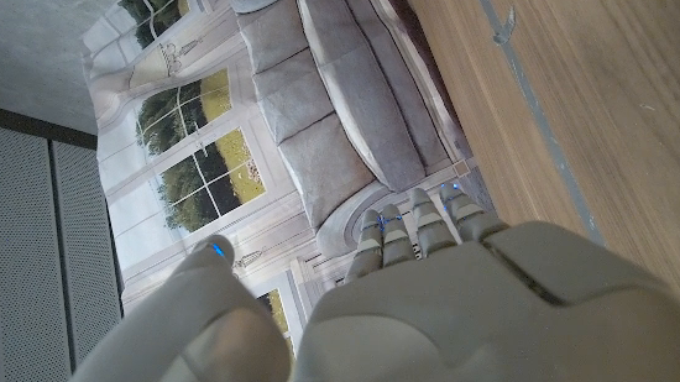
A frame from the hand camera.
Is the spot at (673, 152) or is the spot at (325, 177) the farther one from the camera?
spot at (325, 177)
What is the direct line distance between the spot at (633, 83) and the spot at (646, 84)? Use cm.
0.8
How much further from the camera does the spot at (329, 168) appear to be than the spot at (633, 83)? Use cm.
43.9
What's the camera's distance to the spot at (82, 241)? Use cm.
125.0
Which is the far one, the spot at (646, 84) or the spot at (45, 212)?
spot at (45, 212)
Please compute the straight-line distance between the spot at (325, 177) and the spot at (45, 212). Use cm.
128.9
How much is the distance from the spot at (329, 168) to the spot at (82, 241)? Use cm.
128.0
